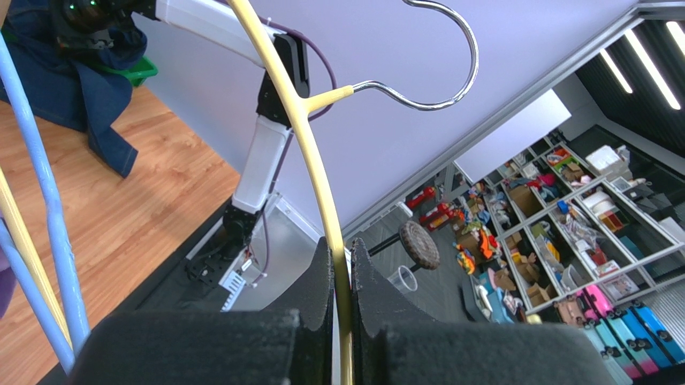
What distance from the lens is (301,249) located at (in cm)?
95.1

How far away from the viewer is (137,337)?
3.2 cm

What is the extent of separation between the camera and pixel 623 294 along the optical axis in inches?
139.40

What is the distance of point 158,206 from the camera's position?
0.701 meters

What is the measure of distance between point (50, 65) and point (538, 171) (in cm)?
590.0

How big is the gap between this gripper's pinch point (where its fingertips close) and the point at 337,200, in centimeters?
84.7

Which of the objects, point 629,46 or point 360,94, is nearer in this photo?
point 360,94

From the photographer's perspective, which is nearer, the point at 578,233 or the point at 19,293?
the point at 19,293

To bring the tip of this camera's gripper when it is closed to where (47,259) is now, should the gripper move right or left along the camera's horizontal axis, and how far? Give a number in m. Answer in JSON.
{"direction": "left", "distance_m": 0.443}

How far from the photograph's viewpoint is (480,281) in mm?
4069

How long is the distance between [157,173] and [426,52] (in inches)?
25.60

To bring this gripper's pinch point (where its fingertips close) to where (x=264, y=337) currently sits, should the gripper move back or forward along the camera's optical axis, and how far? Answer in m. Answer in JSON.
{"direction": "back", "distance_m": 0.117}

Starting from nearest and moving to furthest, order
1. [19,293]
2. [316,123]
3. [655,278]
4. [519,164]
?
[19,293] < [316,123] < [655,278] < [519,164]

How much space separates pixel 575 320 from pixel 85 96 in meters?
4.160

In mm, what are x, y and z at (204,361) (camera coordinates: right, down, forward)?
(-13, 15, 31)

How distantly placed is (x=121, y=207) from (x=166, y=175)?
0.142 m

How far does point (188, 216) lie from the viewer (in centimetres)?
74.2

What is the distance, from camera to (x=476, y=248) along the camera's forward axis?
4401 mm

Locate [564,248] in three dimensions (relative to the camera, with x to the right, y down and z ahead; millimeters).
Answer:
(2660, 643, 4220)

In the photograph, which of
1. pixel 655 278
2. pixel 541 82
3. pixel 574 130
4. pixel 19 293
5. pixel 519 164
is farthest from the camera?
pixel 519 164

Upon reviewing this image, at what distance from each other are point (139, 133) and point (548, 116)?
12.189ft

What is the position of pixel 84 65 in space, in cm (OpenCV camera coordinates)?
(-47.1, -23.4, 61.4)

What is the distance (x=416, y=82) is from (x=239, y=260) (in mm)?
573

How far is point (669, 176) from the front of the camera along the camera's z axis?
13.236 feet

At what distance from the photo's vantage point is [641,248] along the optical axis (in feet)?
11.889

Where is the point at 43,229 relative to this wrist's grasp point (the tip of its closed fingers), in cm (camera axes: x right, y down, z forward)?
(-46.4, 3.2, 37.4)

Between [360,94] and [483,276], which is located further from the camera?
[483,276]
